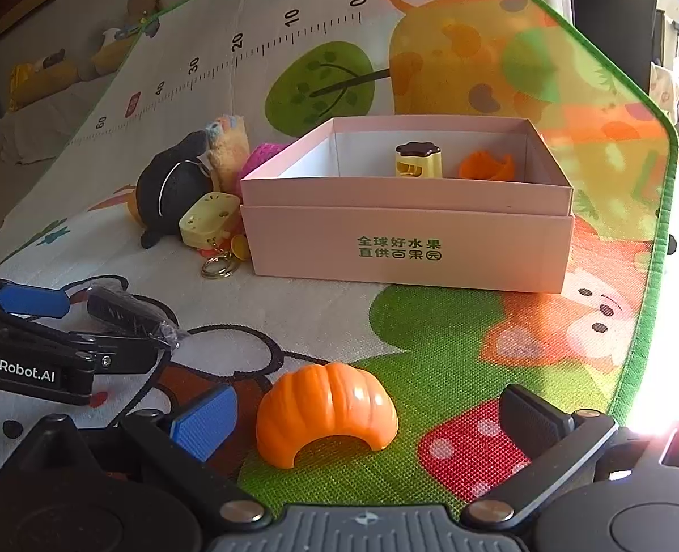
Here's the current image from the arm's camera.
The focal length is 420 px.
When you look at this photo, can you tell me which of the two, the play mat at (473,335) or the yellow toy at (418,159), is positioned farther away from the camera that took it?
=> the yellow toy
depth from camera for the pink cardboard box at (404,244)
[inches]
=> 9.3 inches
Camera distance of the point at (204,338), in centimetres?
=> 23.2 centimetres
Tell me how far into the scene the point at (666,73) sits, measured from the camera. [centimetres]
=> 93.2 centimetres
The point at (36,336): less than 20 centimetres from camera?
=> yes
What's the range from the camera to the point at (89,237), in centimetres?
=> 37.4 centimetres
